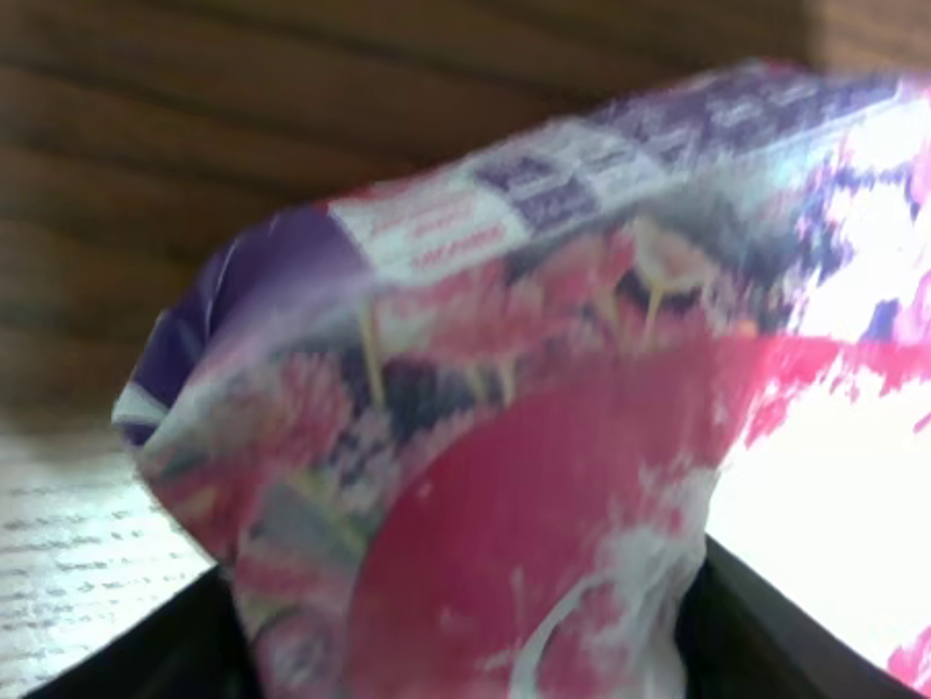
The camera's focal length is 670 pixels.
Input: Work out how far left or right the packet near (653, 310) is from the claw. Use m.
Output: 0.022 m right
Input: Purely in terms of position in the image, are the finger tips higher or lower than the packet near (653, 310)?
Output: lower
